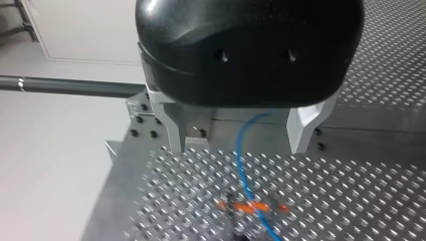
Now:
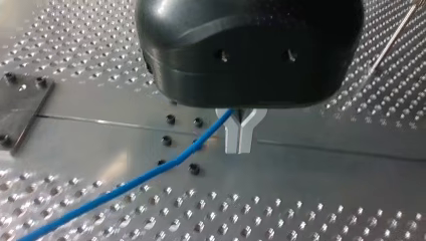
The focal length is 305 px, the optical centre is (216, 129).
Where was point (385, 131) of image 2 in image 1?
out of view
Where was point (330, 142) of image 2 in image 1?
[413, 127]
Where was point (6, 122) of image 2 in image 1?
[198, 123]
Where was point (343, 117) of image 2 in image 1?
[420, 111]
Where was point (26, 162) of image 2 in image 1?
[217, 144]
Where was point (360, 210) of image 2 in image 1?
out of view
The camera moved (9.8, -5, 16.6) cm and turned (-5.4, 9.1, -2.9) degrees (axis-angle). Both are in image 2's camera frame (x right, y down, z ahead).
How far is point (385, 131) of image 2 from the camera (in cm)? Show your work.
Same point in image 1: out of view, so can't triangulate
Depth by eye: about 36.7 cm
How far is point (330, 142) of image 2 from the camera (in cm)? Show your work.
Same point in image 1: (413, 127)
Lens distortion: small
With the camera's turn undone = (413, 127) rotated by (5.4, -9.1, 2.9) degrees = (351, 108)
Shift in y = 108 - 142 = -34 px
Pixels from centre = 108 - 129 = -21 px
Depth = (focal length * move down - pixels from centre * move ahead) / shift = (305 * (-5) - (-21) * 16.6) / (-34) = (-1525 - (-348.6)) / (-34) = -1176.4 / (-34) = 34.6 cm
